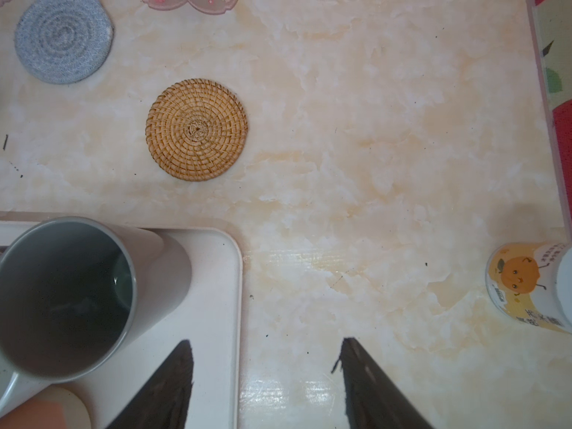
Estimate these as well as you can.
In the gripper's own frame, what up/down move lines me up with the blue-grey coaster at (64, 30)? 13.1 centimetres up
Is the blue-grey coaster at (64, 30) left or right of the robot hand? left
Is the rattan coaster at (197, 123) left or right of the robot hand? left
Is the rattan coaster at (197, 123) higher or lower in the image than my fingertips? higher
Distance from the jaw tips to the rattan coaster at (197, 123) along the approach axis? 21.7 centimetres
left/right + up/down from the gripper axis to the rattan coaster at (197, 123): 7.0 centimetres left / 4.5 centimetres up
